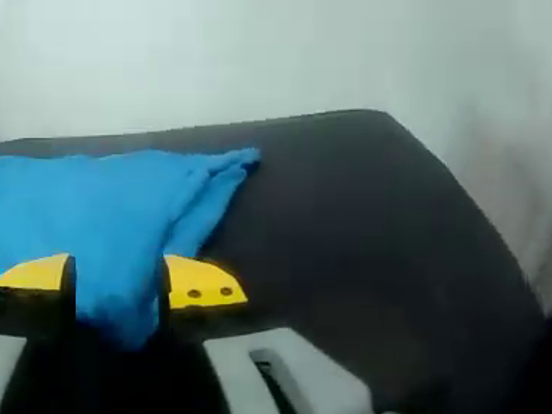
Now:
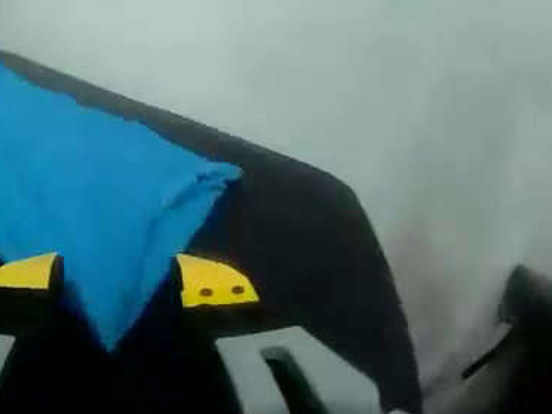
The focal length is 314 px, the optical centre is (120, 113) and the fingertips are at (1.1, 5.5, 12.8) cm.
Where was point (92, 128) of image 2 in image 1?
[101, 171]
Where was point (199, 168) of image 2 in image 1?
[211, 164]
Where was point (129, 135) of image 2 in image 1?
[138, 164]
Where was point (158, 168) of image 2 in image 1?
[166, 180]
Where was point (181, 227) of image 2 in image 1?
[199, 225]
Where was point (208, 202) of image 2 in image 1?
[227, 192]
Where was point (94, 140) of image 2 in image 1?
[100, 185]
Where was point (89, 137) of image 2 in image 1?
[98, 179]
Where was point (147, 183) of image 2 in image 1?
[155, 196]
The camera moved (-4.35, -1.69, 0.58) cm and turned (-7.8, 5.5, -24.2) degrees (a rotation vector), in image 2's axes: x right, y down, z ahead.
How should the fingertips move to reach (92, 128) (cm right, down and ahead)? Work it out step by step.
Match in image 1: (101, 171)
Lens distortion: small
Corrected for the turn = (101, 171) rotated by (7.8, -5.5, 24.2) degrees = (58, 110)
Disparity in x = 58 - 92 = -34 px
Pixels from centre = 58 - 120 = -62 px
Depth = (focal length × move right - pixels from centre × move ahead) / disparity = (314 × (-4.35) - (-62) × 0.58) / (-34) = (-1365.9 - (-35.96)) / (-34) = -1329.94 / (-34) = 39.1 cm
Right of the camera = (x - centre x) × depth / focal length = (92 - 120) × 39.1 / 314 = -3.5 cm
Down from the camera = (y - centre y) × depth / focal length = (128 - 113) × 39.1 / 314 = 1.9 cm
From the fingertips = (right, down, depth) - fingertips = (-3.5, 1.9, 39.1) - (1.1, 5.5, 12.8) = (-4.6, -3.6, 26.3) cm
Would closing now pinch that exact spot? no
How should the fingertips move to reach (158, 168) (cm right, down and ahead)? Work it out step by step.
Match in image 1: (166, 180)
Lens distortion: small
Corrected for the turn = (166, 180) rotated by (7.8, -5.5, 24.2) degrees = (114, 144)
Disparity in x = 114 - 158 = -44 px
Pixels from centre = 114 - 120 = -6 px
Depth = (focal length × move right - pixels from centre × move ahead) / disparity = (314 × (-4.35) - (-6) × 0.58) / (-44) = (-1365.9 - (-3.48)) / (-44) = -1362.42 / (-44) = 31.0 cm
Right of the camera = (x - centre x) × depth / focal length = (158 - 120) × 31.0 / 314 = 3.8 cm
Down from the camera = (y - centre y) × depth / focal length = (168 - 113) × 31.0 / 314 = 5.4 cm
From the fingertips = (right, down, depth) - fingertips = (3.8, 5.4, 31.0) - (1.1, 5.5, 12.8) = (2.7, -0.1, 18.2) cm
Would closing now pinch that exact spot? no
